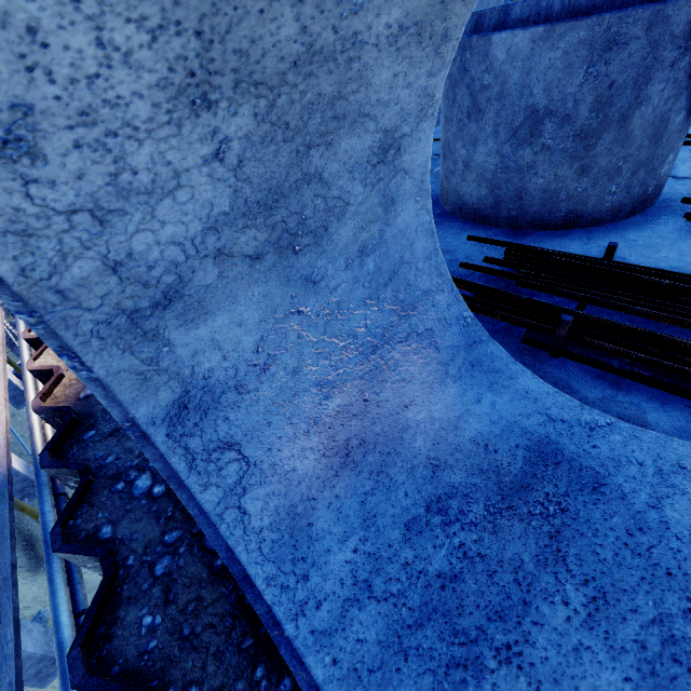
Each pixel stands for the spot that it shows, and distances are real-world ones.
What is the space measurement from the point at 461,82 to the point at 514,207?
921 mm

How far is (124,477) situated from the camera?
157cm

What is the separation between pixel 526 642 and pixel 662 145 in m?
2.87

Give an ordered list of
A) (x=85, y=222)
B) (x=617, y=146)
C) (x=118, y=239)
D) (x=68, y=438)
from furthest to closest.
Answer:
(x=617, y=146)
(x=68, y=438)
(x=118, y=239)
(x=85, y=222)

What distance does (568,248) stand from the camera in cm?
231

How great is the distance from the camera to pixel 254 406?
1.06 m

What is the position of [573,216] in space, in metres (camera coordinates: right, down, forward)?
(1.60, -0.91, 2.42)

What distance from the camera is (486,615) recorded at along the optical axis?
89cm

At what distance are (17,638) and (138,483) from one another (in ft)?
1.97

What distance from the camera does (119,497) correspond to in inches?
58.9

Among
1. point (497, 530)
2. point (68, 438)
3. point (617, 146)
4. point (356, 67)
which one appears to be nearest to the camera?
point (356, 67)

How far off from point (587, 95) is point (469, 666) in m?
2.71

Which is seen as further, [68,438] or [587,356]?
[68,438]

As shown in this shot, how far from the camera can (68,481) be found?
1.72m

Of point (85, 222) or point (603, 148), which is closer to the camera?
point (85, 222)

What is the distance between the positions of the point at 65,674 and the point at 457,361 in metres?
1.77

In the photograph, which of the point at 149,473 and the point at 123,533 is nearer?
the point at 123,533

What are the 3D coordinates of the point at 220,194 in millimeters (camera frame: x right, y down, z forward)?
(-288, -348, 799)

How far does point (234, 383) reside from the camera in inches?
40.6

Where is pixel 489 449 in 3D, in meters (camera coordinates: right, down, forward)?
(0.51, 0.37, 1.21)

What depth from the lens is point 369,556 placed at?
3.33 ft

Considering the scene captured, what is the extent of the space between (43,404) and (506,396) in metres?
2.53

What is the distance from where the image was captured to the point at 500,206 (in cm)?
258
